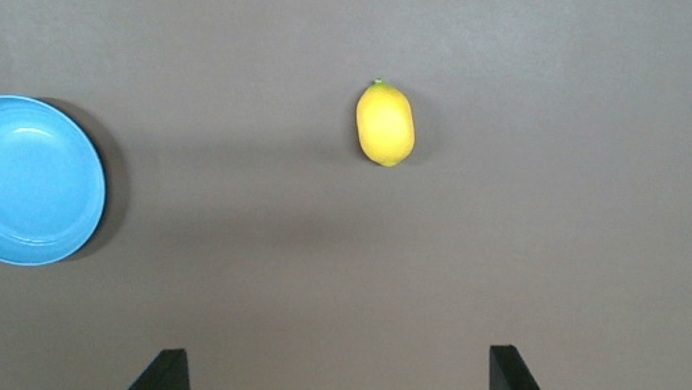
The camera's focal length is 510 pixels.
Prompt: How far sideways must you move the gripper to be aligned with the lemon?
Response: 0.025 m to the right

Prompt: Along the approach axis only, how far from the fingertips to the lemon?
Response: 0.362 m

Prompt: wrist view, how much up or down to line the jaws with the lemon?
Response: 0.074 m up

